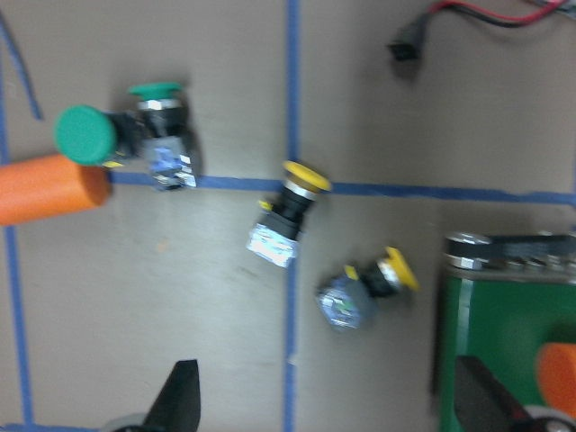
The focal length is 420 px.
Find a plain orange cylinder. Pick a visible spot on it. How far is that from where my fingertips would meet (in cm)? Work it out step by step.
Where the fingertips would meet: at (322, 367), depth ≈ 16.0 cm
Plain orange cylinder: at (49, 186), depth ≈ 30.7 cm
Ahead = object depth − fingertip depth = 30.7 − 16.0 = 14.7 cm
Right of the fingertips ≈ -19.0 cm
Down from the fingertips ≈ -8.0 cm
Straight-line distance = √(ahead² + right² + down²) = √(14.7² + (-19.0)² + (-8.0)²) = 25.3 cm
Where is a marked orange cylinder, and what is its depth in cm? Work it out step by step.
Location: (556, 357)
Edges: (556, 343), (556, 409)
Size in the image = 409 − 343 = 66 px
Real size ≈ 4.6 cm
Depth = focal length × real size ÷ size in the image = 420 × 4.6 ÷ 66 = 29.3 cm
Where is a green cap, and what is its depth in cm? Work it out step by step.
Location: (85, 134)
Edges: (64, 155), (104, 115)
Size in the image = √((104 − 64)² + (155 − 115)²) = 57 px
Real size ≈ 3.7 cm
Depth = focal length × real size ÷ size in the image = 420 × 3.7 ÷ 57 = 27.3 cm
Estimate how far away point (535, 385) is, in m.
0.299
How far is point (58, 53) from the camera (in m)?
0.332
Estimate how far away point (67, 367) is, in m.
0.377
